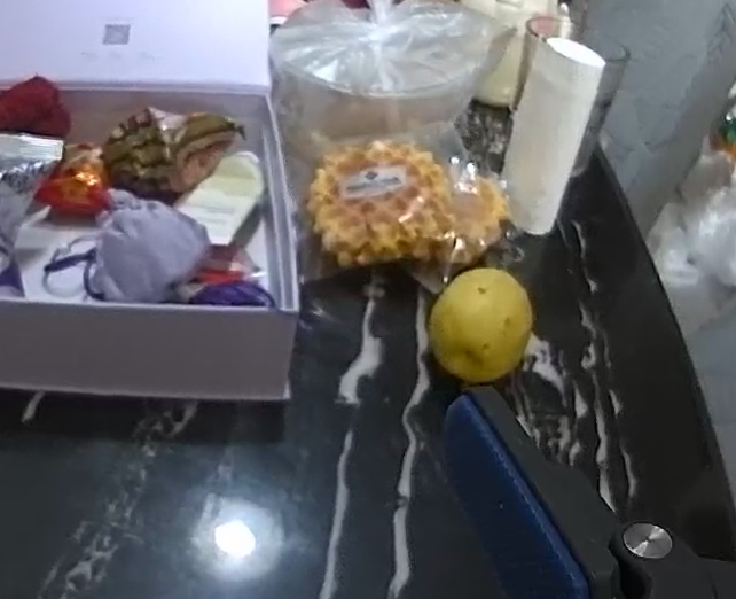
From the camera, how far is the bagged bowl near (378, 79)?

43.0 cm

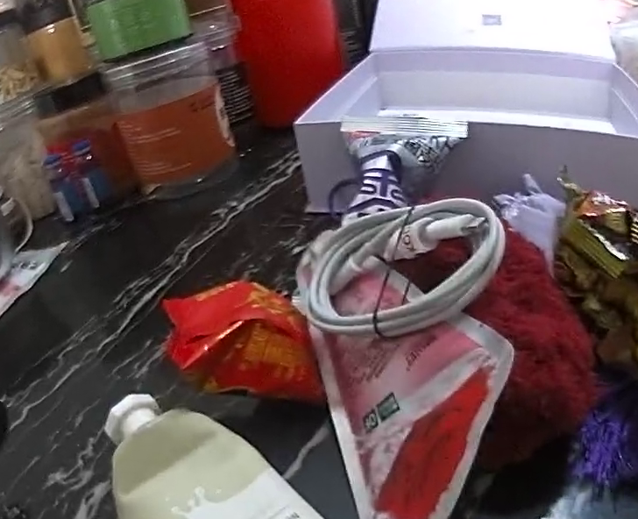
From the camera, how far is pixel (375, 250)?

19.3 cm

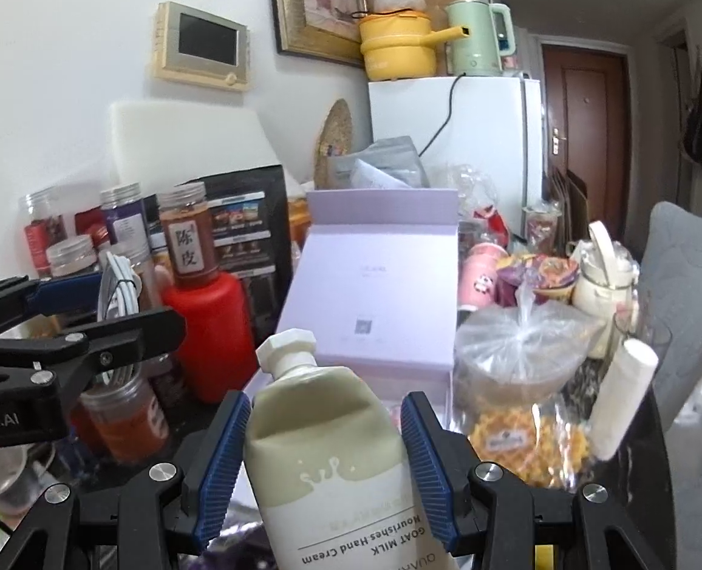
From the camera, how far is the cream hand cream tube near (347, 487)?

9.6 cm

